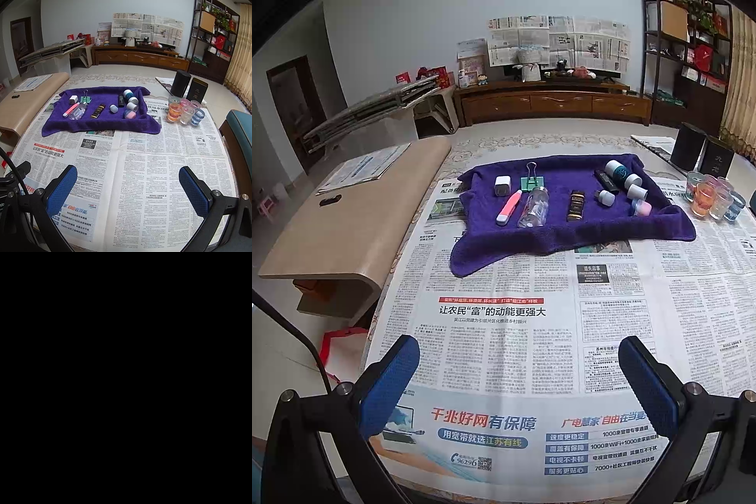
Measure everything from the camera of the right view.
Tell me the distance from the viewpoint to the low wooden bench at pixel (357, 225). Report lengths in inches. 14.8 inches.
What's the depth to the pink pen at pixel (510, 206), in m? 0.384 meters.
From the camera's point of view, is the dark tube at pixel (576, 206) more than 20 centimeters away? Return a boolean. True
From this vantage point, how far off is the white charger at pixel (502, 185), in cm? 41.2 centimeters.
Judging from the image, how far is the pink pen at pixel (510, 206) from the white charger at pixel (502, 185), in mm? 53 millimeters.
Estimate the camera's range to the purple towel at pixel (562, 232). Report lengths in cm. 31.3 centimeters.
